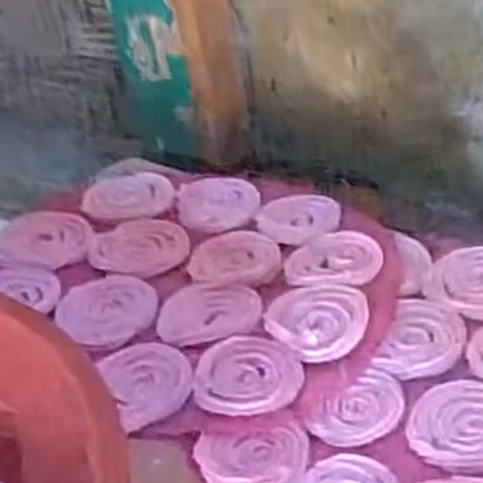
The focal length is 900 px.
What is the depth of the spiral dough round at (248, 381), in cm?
62.2
